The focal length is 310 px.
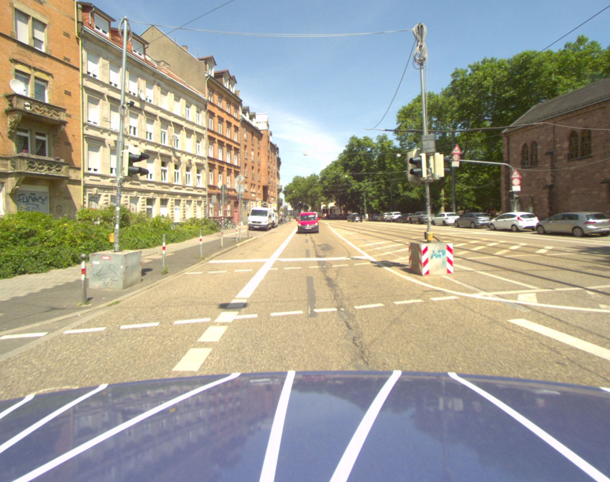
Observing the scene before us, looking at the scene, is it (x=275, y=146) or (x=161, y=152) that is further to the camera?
(x=275, y=146)

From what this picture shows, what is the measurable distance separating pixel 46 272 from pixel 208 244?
27.8 feet

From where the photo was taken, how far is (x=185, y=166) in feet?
103

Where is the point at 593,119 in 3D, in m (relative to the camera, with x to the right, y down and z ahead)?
(22.48, -9.58, 24.87)

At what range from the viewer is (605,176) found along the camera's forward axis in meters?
24.2

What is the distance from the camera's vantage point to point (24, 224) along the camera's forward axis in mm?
9526

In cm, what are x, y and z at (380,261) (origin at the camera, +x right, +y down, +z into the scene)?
(248, 66, 1075)

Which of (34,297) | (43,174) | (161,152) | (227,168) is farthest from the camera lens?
(227,168)

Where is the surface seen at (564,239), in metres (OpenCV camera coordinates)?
(14.73, -0.14, 18.64)

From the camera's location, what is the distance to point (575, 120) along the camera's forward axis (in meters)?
26.2

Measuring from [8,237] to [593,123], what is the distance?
36.2 m

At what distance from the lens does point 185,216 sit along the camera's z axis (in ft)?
104

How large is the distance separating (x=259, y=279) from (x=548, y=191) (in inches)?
1205

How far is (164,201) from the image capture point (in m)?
29.0

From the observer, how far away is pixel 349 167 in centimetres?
7467

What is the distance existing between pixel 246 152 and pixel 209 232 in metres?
24.9

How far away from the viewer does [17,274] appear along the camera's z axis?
25.2 ft

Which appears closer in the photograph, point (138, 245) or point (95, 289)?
point (95, 289)

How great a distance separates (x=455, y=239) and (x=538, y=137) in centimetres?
1966

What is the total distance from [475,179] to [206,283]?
58088 mm

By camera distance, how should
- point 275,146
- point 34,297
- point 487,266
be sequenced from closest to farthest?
point 34,297, point 487,266, point 275,146

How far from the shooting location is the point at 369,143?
71045mm

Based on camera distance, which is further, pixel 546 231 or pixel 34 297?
pixel 546 231
